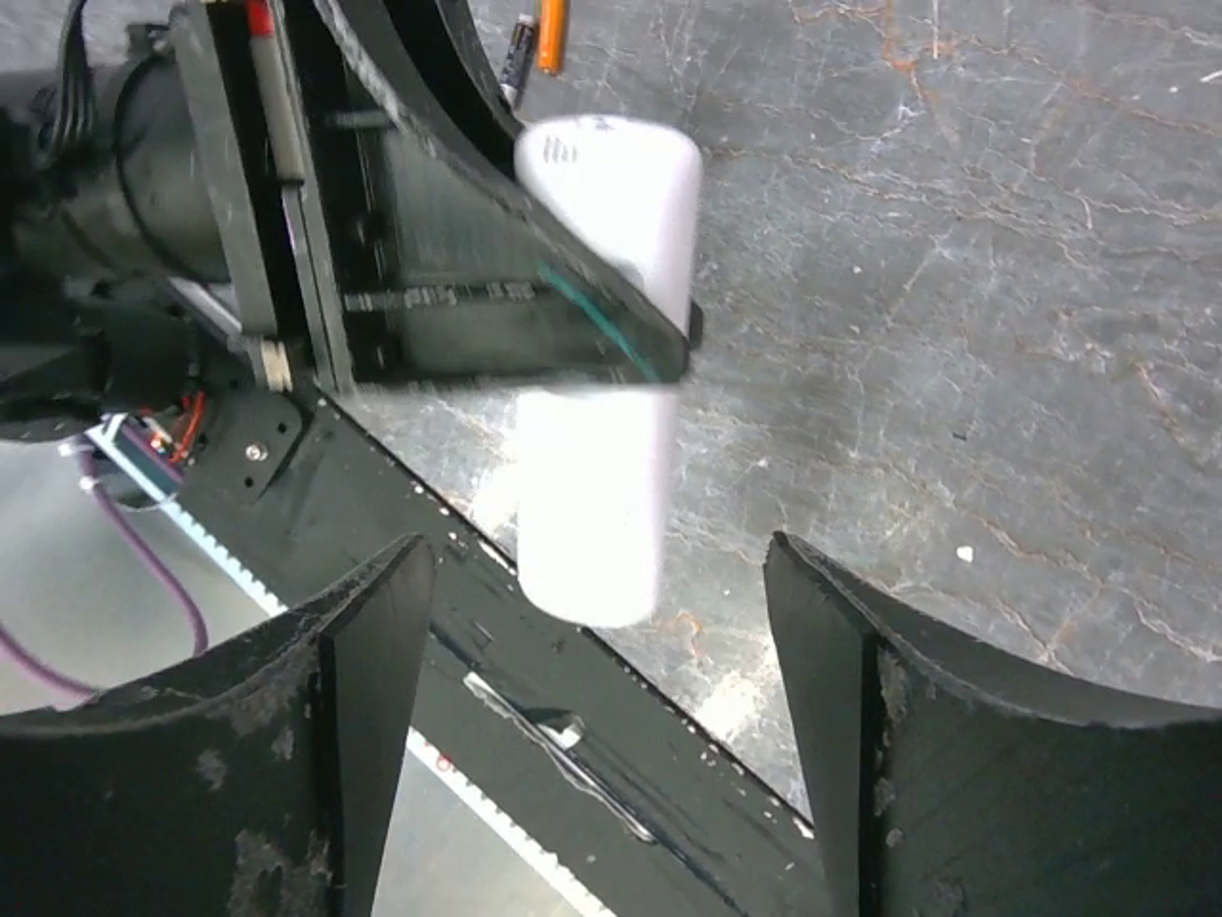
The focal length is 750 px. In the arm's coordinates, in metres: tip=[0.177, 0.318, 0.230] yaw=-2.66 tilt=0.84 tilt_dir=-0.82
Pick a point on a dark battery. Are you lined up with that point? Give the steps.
Dark battery: at (524, 39)
Spot straight below the gripper: (661, 507)
Error right in the picture ≈ -0.097 m
Error up in the picture ≈ 0.202 m
Picture right, in the arm's axes = (cos(yaw), sin(yaw)) = (cos(-2.66), sin(-2.66)) = (-0.886, -0.463)
Picture up, in the arm's axes = (-sin(yaw), cos(yaw)) = (0.463, -0.886)
Move = error right × picture right + error up × picture up = -0.097 × (-0.886, -0.463) + 0.202 × (0.463, -0.886) = (0.179, -0.134) m
Target = tip + move = (0.177, 0.318) + (0.179, -0.134) = (0.356, 0.184) m
Distance to move = √(0.179² + (-0.134)²) = 0.224 m
Lined up (within 0.02 m)? 0.224 ≥ 0.02, so no
